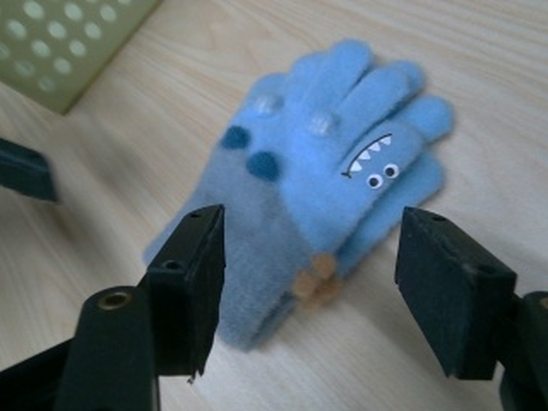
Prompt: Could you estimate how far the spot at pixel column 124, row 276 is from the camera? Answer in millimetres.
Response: 189 mm

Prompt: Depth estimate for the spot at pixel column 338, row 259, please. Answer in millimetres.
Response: 142 mm

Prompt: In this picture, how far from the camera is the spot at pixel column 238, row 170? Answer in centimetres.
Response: 16 cm

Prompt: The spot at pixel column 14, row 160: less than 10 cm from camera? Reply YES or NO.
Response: NO

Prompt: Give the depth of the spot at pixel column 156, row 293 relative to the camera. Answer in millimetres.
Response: 70 mm

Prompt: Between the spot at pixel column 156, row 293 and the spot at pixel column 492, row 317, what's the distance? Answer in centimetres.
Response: 6 cm

